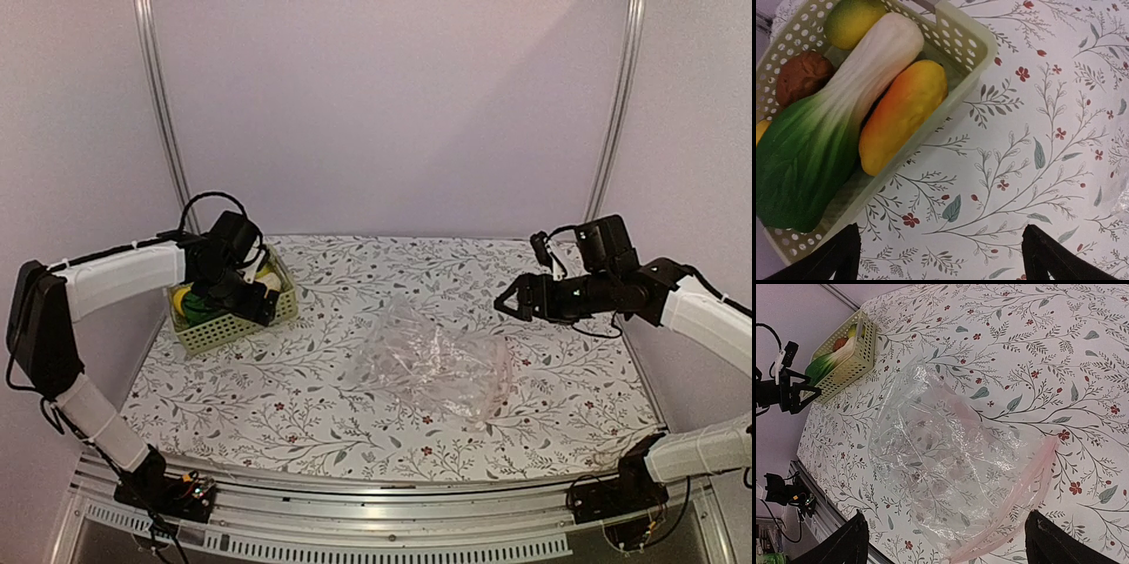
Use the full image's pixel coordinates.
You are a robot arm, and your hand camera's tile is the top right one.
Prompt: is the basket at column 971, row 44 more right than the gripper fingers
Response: yes

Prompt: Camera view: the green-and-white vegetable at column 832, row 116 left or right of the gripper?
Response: I'd say left.

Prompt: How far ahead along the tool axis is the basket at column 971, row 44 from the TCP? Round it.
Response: Roughly 10 cm ahead of the tips.

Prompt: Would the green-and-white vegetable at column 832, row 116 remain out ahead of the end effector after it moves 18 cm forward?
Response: no

